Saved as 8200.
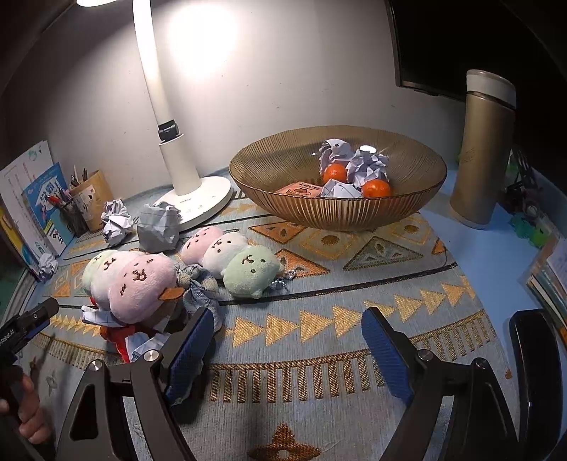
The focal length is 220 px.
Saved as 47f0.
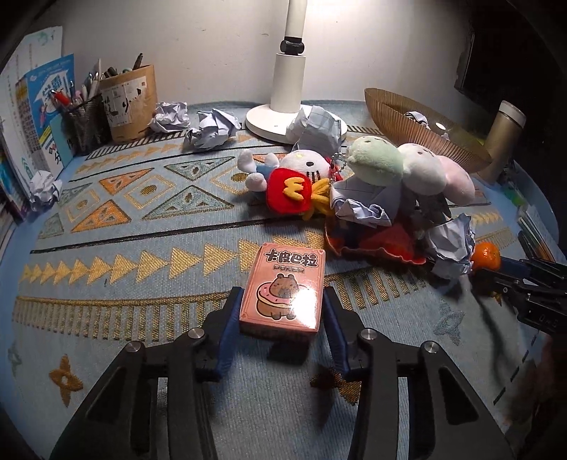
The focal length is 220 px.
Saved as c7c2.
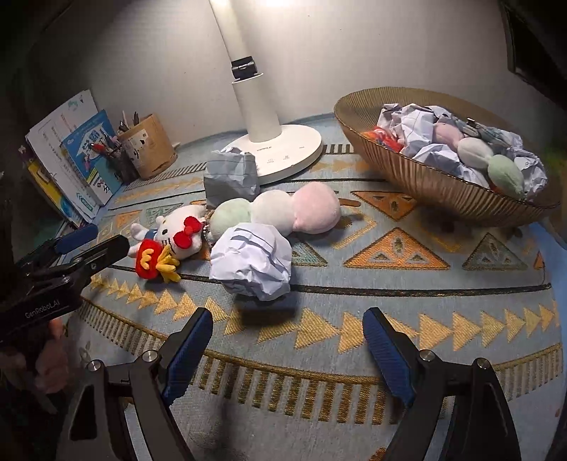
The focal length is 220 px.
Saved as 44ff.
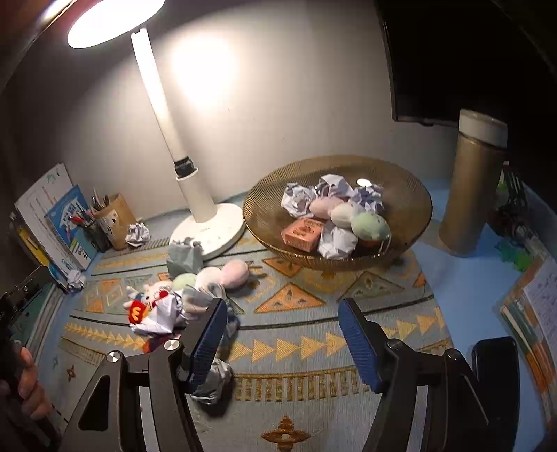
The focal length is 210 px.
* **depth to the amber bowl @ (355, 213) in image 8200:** 16.1 centimetres
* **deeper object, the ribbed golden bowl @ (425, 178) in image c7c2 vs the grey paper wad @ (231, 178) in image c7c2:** the grey paper wad
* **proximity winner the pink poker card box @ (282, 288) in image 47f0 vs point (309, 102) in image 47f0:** the pink poker card box @ (282, 288) in image 47f0
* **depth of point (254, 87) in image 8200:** 29.7 centimetres
